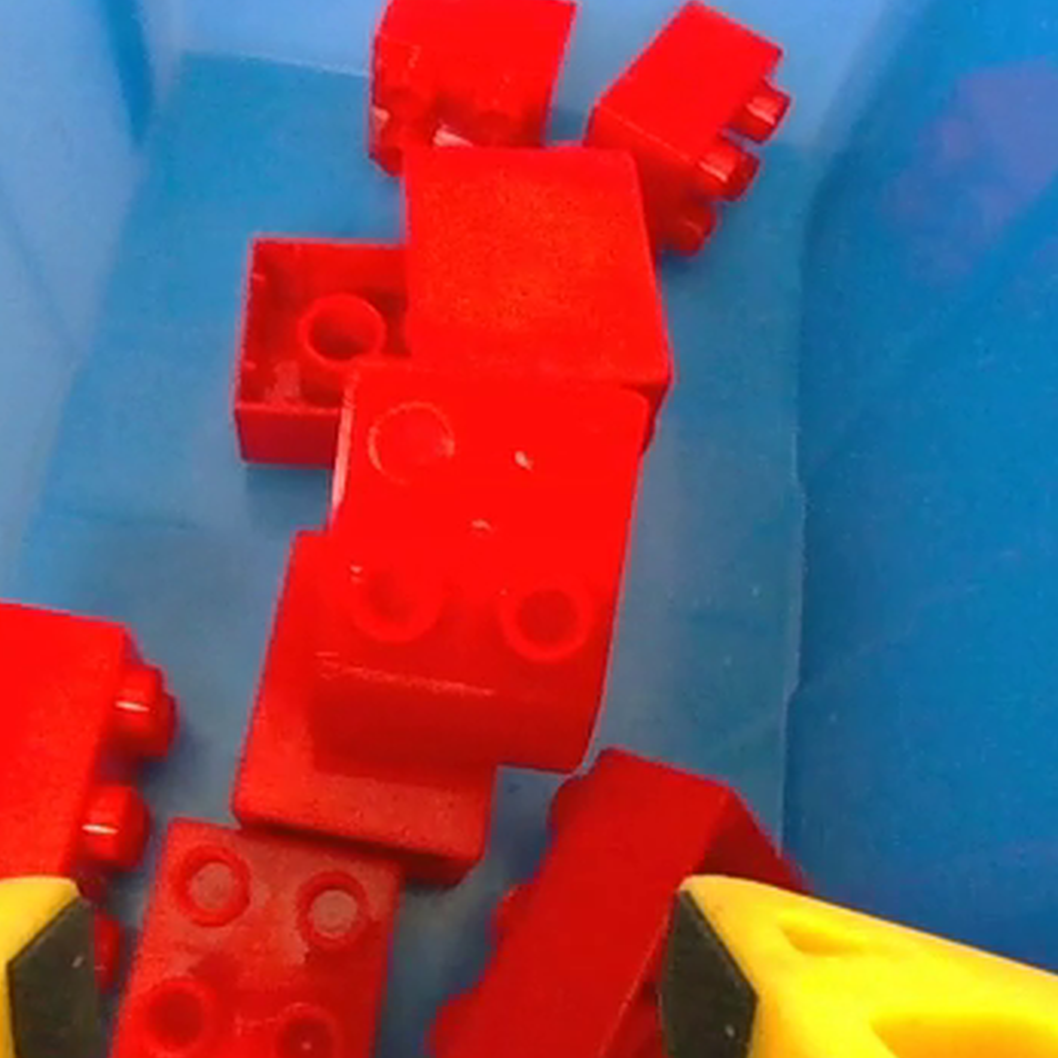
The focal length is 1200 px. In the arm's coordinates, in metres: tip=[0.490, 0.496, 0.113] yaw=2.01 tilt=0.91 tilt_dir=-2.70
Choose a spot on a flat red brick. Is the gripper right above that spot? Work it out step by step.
Flat red brick: at (251, 968)
Spot straight below the gripper: (376, 982)
Offset right in the image ≈ -0.016 m
Offset up in the image ≈ 0.002 m
Image right, in the arm's axes = (cos(yaw), sin(yaw)) = (cos(2.01), sin(2.01)) = (-0.425, 0.905)
Image up, in the arm's axes = (-sin(yaw), cos(yaw)) = (-0.905, -0.425)
Move = offset right × image right + offset up × image up = -0.016 × (-0.425, 0.905) + 0.002 × (-0.905, -0.425) = (0.005, -0.015) m
Target = tip + move = (0.490, 0.496) + (0.005, -0.015) = (0.495, 0.481) m
Distance to move = √(0.005² + (-0.015)²) = 0.016 m
Lined up (within 0.02 m)? 0.016 < 0.02, so yes
